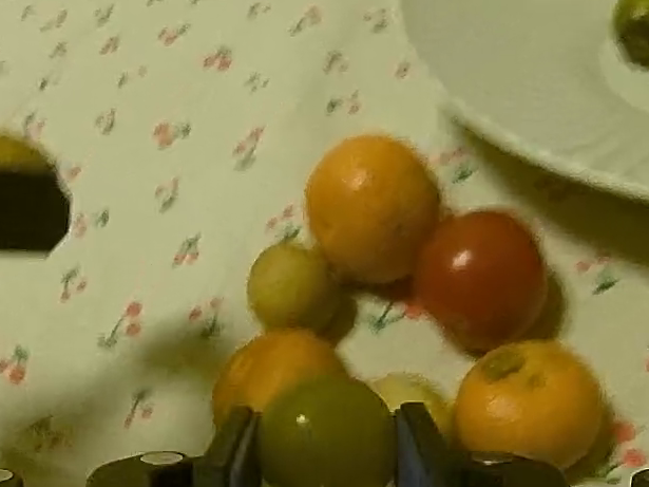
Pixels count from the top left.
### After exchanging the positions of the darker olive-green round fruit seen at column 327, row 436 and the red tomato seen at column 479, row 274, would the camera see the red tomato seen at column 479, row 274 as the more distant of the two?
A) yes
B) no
B) no

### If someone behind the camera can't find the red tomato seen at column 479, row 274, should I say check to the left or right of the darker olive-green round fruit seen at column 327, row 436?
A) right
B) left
A) right

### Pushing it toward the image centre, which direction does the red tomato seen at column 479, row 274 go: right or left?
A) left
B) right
A) left

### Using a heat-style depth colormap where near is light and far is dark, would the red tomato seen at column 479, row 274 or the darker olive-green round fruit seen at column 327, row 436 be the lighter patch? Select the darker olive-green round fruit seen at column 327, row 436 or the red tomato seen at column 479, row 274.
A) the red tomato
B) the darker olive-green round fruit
B) the darker olive-green round fruit

